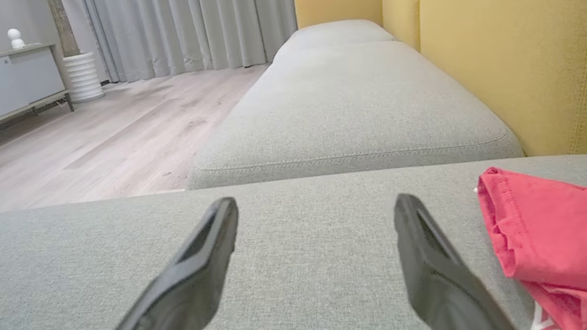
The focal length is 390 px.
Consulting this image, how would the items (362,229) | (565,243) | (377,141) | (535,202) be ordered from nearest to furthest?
(565,243) → (535,202) → (362,229) → (377,141)

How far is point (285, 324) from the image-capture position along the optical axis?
23.4cm

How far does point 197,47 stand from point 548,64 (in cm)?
353.3

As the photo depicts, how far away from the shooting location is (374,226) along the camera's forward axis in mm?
318

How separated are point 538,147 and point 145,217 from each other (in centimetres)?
56.1

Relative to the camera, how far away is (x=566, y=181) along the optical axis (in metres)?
0.356

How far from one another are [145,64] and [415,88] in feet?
11.626

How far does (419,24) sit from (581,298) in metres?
1.503

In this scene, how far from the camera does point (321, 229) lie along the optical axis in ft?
1.072

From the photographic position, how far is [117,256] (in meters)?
0.335

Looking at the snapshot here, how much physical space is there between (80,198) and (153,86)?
86.52 inches

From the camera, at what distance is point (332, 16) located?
264.0 cm

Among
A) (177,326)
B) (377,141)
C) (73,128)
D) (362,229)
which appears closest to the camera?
(177,326)

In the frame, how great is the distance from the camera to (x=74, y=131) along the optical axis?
2346 millimetres

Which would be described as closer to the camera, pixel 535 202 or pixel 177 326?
pixel 177 326

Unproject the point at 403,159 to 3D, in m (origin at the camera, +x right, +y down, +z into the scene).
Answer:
(0.164, -0.008, 0.572)

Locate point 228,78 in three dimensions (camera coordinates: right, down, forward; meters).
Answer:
(-0.524, -0.701, 3.186)

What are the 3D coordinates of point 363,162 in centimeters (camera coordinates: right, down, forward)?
(10.5, -0.4, 58.1)

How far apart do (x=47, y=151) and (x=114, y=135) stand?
33.4 centimetres

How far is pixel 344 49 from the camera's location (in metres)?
1.292

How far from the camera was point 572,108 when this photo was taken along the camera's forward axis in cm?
51.0

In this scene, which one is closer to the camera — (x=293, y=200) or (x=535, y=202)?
(x=535, y=202)

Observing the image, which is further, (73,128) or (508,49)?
(73,128)
